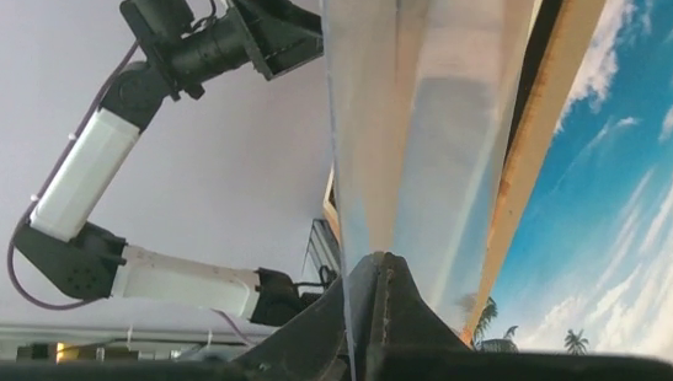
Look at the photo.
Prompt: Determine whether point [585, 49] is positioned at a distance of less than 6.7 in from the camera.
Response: no

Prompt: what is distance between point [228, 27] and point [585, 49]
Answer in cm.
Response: The distance is about 40.2 cm.

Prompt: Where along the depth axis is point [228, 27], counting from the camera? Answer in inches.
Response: Somewhere near 24.6 in.

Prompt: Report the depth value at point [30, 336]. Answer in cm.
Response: About 108.3 cm.

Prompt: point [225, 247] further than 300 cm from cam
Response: no

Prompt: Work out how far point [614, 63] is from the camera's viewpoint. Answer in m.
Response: 0.351 m from the camera.

